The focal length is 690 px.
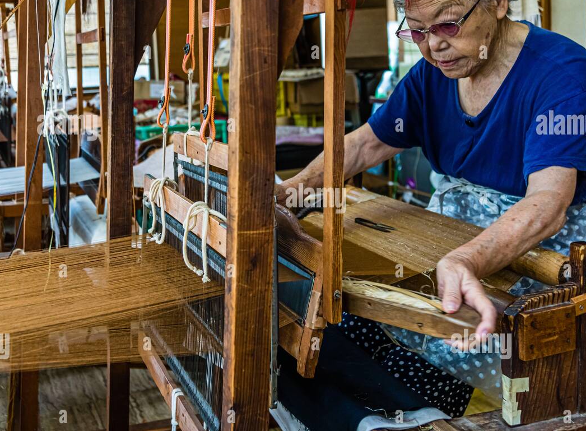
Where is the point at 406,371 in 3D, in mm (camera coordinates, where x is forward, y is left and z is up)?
(1852, -307, -422)

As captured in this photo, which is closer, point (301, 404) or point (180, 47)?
point (301, 404)

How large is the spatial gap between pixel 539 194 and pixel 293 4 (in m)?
0.72

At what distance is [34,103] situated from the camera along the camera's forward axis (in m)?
2.67

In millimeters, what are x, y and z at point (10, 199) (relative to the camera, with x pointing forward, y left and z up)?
(3482, 1402, 80)

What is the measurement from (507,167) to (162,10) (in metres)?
1.03

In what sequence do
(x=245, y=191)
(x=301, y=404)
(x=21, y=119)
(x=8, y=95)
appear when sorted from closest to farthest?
(x=245, y=191), (x=301, y=404), (x=21, y=119), (x=8, y=95)

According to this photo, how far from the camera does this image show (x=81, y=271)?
5.25 feet

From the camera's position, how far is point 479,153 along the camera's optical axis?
187cm

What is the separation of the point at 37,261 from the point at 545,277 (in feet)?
3.79

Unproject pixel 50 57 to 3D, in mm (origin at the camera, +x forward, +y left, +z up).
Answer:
(2410, 835, 543)

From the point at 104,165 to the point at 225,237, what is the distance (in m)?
1.73

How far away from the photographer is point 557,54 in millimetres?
1671

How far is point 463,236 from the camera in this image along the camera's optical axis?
5.52ft

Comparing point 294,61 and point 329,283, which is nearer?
point 329,283

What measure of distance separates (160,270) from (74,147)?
3244mm

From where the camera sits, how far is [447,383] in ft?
6.01

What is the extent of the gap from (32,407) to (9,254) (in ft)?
1.87

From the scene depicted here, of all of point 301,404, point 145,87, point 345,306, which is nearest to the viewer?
point 345,306

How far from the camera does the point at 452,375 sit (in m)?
1.78

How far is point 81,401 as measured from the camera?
3036mm

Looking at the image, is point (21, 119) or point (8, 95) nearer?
point (21, 119)

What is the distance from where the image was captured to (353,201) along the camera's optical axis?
219cm
